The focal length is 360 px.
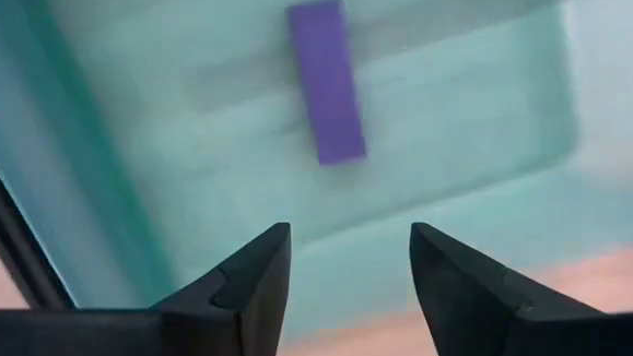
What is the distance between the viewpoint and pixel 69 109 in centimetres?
17.4

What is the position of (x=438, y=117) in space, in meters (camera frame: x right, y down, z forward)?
(0.066, -0.032, 0.188)

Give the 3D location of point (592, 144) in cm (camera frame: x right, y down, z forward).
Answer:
(15.2, -1.8, 19.2)

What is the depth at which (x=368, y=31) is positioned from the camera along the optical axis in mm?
177

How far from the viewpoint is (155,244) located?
0.667 feet

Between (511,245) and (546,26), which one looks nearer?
(546,26)

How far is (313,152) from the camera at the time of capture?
194 millimetres

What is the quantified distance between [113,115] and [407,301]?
20.1 cm

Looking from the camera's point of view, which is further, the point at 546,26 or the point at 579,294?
the point at 579,294

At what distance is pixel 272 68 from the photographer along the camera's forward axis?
18.3cm

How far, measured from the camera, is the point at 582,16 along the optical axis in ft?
0.574

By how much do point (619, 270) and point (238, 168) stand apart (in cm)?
23.6

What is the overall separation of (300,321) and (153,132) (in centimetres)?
14.3

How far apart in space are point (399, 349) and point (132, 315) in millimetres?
229

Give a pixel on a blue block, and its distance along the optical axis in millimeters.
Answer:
(327, 80), 172 millimeters

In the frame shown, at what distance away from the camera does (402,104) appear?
186mm

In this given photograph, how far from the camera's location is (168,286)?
8.43 inches

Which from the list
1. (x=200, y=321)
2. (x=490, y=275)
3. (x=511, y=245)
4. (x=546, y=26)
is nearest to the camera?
(x=200, y=321)
